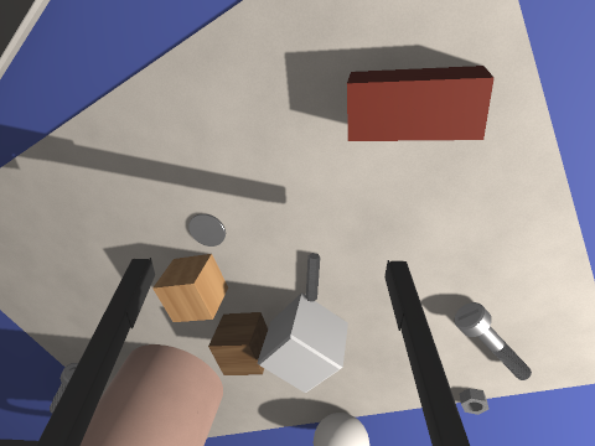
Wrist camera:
Q1. Along the viewing direction, how far away is the coin at pixel (207, 229) (inches)? Leave out the unit.
A1. 9.7

Q2. Along the viewing direction, how far away is the cube at pixel (191, 288) (inches)? Leave out the unit.
A2. 9.3

Q3. Along the viewing direction, how far away is the bolt at pixel (480, 326) (inches)? Leave out the unit.
A3. 8.8

Q4. Along the viewing direction, how far away is the nut at pixel (474, 402) (inches)? Leave out the unit.
A4. 10.8

Q5. Along the viewing direction, how far away is the block at pixel (419, 104) (inches)? Leave out the unit.
A5. 6.5

Q6. Along the viewing direction, how far away is the spot at pixel (243, 234) (inches)? Leave out the unit.
A6. 9.6

Q7. Less than 3.5 in from the camera: is that where the spot at pixel (589, 176) is? (Y/N)
A7. N

Q8. Give the depth of the spot at pixel (278, 363) relative to the camera. [inches] Leave out the unit.
A8. 9.6

